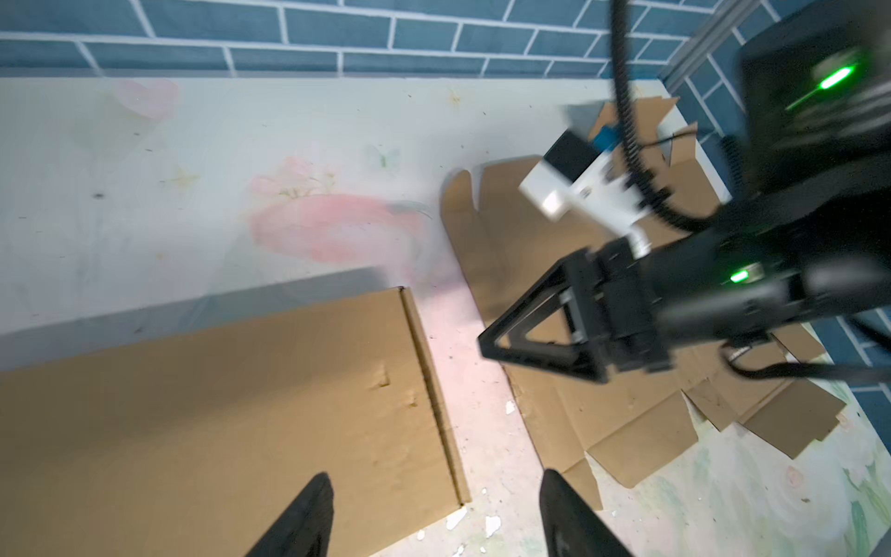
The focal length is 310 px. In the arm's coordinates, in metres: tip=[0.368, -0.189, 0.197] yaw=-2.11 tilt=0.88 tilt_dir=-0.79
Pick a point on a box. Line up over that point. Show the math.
Box: pixel (216, 410)
Going straight down, the gripper lands at: (374, 458)
Error right in the picture: about -0.099 m
Error up in the picture: about 0.028 m
Picture right, in the arm's axes = (cos(yaw), sin(yaw)) = (cos(-2.11), sin(-2.11)) = (-0.513, -0.858)
Picture up, in the arm's axes = (-sin(yaw), cos(yaw)) = (0.858, -0.513)
Move = error right * picture right + error up * picture up = -0.099 * (-0.513, -0.858) + 0.028 * (0.858, -0.513) = (0.075, 0.071) m
Target = tip + move = (0.368, -0.189) + (0.075, 0.071) = (0.443, -0.118) m
Length of the move = sqrt(0.075^2 + 0.071^2) = 0.103 m
Already lined up (within 0.02 m)? 0.103 >= 0.02, so no
